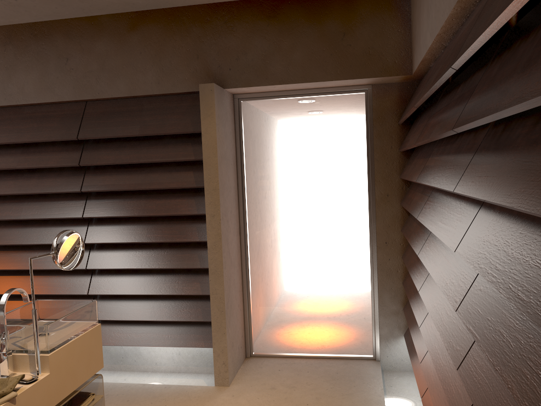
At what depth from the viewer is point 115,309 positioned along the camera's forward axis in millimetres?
3576

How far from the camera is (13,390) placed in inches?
75.3

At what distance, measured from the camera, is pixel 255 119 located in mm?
3616

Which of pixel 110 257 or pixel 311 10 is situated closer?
pixel 311 10

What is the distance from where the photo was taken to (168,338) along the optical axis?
3.51 metres

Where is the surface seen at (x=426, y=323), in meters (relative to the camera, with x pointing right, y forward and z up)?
(0.78, 2.43, -0.60)

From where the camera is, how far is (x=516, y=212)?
3.86ft

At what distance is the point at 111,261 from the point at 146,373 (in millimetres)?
911

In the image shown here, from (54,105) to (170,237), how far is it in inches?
53.9

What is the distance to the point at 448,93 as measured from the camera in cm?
217

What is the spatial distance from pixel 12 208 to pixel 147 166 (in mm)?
1118

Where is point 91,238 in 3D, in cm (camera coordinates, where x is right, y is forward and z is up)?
(-130, 355, -26)

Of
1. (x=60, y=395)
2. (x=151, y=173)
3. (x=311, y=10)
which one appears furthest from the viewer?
(x=151, y=173)

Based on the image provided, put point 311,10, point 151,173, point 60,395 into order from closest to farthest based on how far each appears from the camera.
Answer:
point 60,395 < point 311,10 < point 151,173

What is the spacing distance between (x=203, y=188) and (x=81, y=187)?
901mm

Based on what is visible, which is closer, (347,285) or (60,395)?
(60,395)

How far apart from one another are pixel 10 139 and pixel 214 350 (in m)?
2.15

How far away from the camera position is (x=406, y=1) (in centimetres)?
310

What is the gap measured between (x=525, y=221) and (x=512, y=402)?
43 cm

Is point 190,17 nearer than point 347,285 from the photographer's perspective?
Yes

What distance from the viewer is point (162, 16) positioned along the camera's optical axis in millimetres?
3394

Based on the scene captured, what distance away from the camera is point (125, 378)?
3624 mm

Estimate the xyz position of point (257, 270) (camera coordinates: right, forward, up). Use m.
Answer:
(-0.10, 3.70, -0.51)
